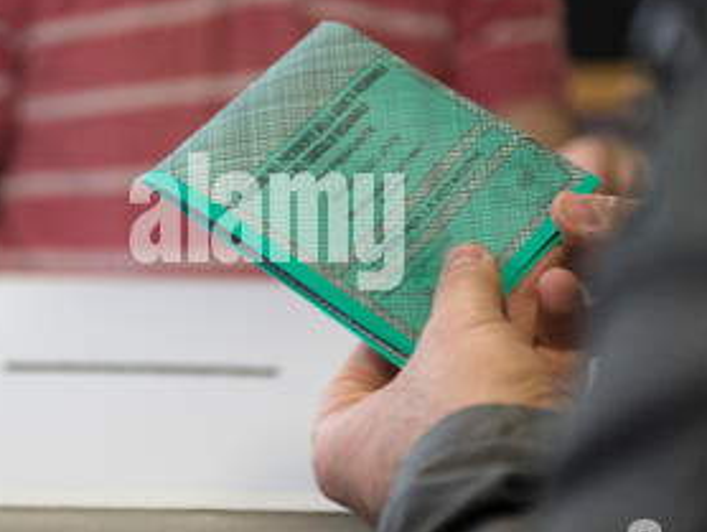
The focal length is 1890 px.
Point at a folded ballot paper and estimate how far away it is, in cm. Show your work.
Location: (364, 182)
Edge pixels: (176, 151), (593, 187)
Apparent size = √((593 − 176)² + (187 − 151)²) = 419 px
Real size ≈ 19.2 cm
Depth = focal length × real size / apparent size = 1890 × 19.2 / 419 = 86.6 cm
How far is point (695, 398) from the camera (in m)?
0.616
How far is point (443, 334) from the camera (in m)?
0.825
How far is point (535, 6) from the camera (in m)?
1.641
